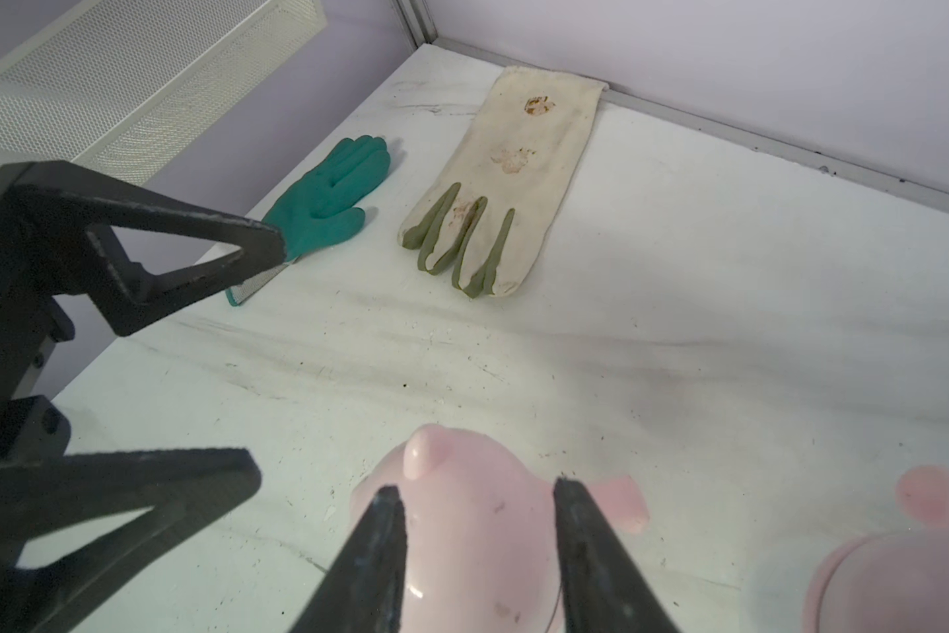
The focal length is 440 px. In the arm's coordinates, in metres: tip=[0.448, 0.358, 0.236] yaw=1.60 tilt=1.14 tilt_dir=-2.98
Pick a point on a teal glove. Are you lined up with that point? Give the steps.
Teal glove: pixel (317, 215)
Going straight down, the gripper lands at: (514, 534)
Offset right in the picture ≈ -0.235 m
Offset up in the picture ≈ 0.304 m
Picture right, in the arm's axes = (cos(yaw), sin(yaw)) = (cos(1.60), sin(1.60)) = (-0.029, 1.000)
Picture up, in the arm's axes = (-sin(yaw), cos(yaw)) = (-1.000, -0.029)
Move = offset right · picture right + offset up · picture up = -0.235 · (-0.029, 1.000) + 0.304 · (-1.000, -0.029) = (-0.297, -0.244) m
Goal = tip + move = (0.448, 0.358) + (-0.297, -0.244) = (0.151, 0.114) m
Length of the move = √((-0.297)² + (-0.244)²) = 0.384 m
Lined up (within 0.02 m)? 0.384 ≥ 0.02, so no
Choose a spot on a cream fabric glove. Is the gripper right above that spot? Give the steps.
Cream fabric glove: pixel (480, 221)
Going straight down, the gripper lands at: (514, 534)
Offset right in the picture ≈ -0.055 m
Offset up in the picture ≈ 0.256 m
Picture right, in the arm's axes = (cos(yaw), sin(yaw)) = (cos(1.60), sin(1.60)) = (-0.029, 1.000)
Picture up, in the arm's axes = (-sin(yaw), cos(yaw)) = (-1.000, -0.029)
Move = offset right · picture right + offset up · picture up = -0.055 · (-0.029, 1.000) + 0.256 · (-1.000, -0.029) = (-0.254, -0.062) m
Goal = tip + move = (0.448, 0.358) + (-0.254, -0.062) = (0.194, 0.296) m
Length of the move = √((-0.254)² + (-0.062)²) = 0.261 m
Lined up (within 0.02 m)? 0.261 ≥ 0.02, so no
